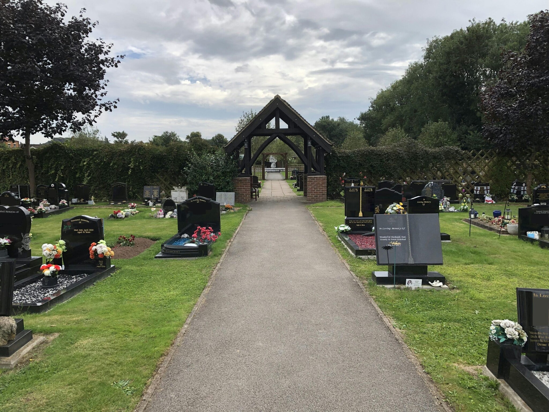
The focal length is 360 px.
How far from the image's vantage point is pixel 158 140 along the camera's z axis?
2756 inches

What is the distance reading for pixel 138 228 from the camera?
13.5m

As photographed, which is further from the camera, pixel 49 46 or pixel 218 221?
pixel 49 46

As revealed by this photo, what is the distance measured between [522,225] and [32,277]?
42.5 feet

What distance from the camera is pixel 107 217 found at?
16.5 meters

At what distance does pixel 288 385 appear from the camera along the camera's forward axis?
12.7 feet

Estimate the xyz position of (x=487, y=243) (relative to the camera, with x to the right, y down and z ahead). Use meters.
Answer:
(6.22, 1.08, 10.57)

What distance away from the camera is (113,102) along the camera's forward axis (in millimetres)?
22891

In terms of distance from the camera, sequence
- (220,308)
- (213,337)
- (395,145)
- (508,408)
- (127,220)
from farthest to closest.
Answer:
(395,145), (127,220), (220,308), (213,337), (508,408)

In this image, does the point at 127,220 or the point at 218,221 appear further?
the point at 127,220

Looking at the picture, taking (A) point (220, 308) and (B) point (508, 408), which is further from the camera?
(A) point (220, 308)

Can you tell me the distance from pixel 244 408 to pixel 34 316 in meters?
4.17

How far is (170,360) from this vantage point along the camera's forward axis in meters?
4.40

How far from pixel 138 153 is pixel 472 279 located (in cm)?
2020

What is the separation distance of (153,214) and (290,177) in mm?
33113

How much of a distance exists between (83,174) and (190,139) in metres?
7.10

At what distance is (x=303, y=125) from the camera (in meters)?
20.1

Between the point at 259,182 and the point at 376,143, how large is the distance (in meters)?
28.2

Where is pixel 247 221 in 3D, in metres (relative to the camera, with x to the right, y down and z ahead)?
(-1.10, 0.65, 14.68)

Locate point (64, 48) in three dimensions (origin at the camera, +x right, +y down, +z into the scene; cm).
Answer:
(-1138, -850, 1964)

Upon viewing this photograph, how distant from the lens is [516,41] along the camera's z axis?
32.3 m

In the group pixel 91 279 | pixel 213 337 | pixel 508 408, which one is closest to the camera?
pixel 508 408

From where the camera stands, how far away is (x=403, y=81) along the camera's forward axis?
50.8 m
